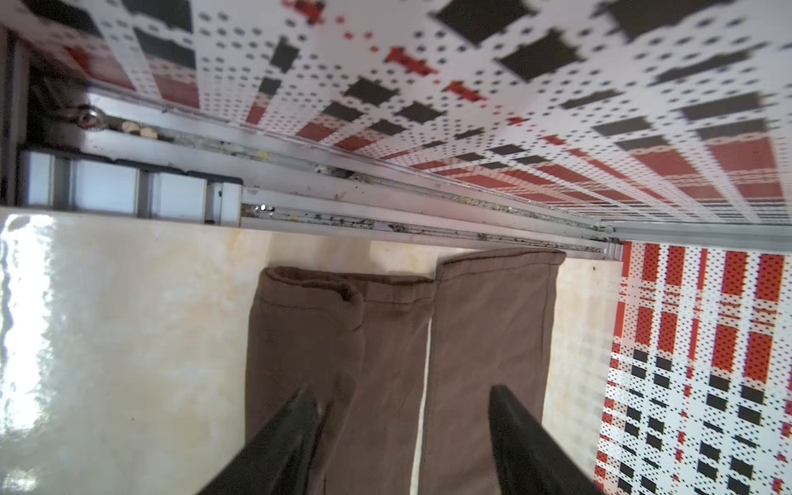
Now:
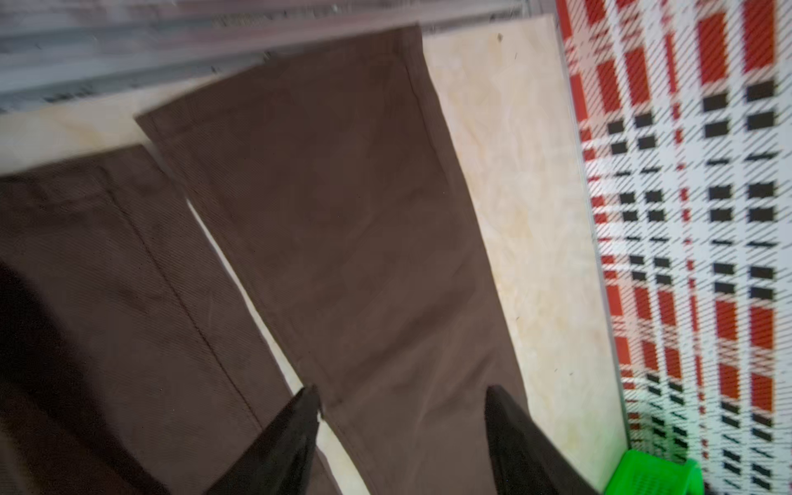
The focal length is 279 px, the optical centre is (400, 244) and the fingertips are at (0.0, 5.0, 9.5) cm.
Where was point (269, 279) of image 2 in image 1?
[440, 385]
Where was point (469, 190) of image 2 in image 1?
[549, 366]
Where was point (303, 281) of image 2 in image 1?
[452, 394]
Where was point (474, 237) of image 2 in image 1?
[540, 402]
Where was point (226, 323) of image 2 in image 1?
[410, 406]
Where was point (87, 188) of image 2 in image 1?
[406, 297]
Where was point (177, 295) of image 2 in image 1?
[403, 376]
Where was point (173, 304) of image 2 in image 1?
[400, 381]
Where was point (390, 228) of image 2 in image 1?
[504, 376]
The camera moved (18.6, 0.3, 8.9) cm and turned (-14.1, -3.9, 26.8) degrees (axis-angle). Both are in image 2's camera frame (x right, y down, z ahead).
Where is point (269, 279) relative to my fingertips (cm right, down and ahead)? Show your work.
Same point in image 1: (440, 385)
Lens distortion: small
Without the rotation = (440, 385) rotated by (14.1, 3.9, -26.8) degrees = (496, 276)
Disparity in x = 496 − 269 = 227 px
Pixels from centre = 496 − 400 = 96 px
Depth = (focal length × move right − pixels from centre × move ahead) / disparity = (279 × 18.6 − 96 × 8.9) / 227 = (5189.4 − 854.4) / 227 = 4335 / 227 = 19.1 cm
Right of the camera ≈ -9.0 cm
Down from the camera ≈ 2.2 cm
Offset = (right, down, depth) − fingertips = (-9.0, 2.2, 19.1) − (0.0, 5.0, 9.5) = (-9.0, -2.8, 9.6) cm
Between the fingers? no
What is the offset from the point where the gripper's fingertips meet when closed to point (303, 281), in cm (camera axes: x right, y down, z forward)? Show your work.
Same point in image 1: (452, 394)
Lens distortion: small
Without the rotation = (452, 394) rotated by (14.1, 3.9, -26.8) degrees = (510, 279)
Disparity in x = 510 − 303 = 207 px
Pixels from centre = 510 − 400 = 110 px
Depth = (focal length × move right − pixels from centre × move ahead) / disparity = (279 × 18.6 − 110 × 8.9) / 207 = (5189.4 − 979) / 207 = 4210.4 / 207 = 20.3 cm
Right of the camera ≈ -7.0 cm
Down from the camera ≈ 2.5 cm
Offset = (right, down, depth) − fingertips = (-7.0, 2.5, 20.3) − (0.0, 5.0, 9.5) = (-7.0, -2.5, 10.8) cm
Between the fingers? no
